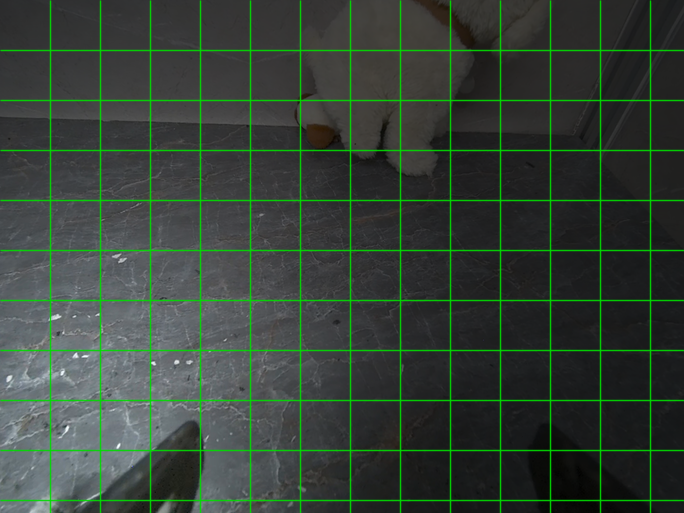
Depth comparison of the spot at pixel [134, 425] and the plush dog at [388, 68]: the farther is the plush dog at [388, 68].
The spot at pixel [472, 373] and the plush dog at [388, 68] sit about 24 cm from each other.
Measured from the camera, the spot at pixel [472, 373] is 20 cm away.
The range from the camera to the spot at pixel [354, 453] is 17 cm.
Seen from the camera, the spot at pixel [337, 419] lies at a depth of 18 cm.
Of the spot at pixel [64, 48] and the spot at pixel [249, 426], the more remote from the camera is the spot at pixel [64, 48].
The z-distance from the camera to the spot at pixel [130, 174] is 33 cm.
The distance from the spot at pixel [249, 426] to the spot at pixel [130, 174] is 27 cm.
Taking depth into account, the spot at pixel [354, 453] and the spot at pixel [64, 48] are 50 cm apart.
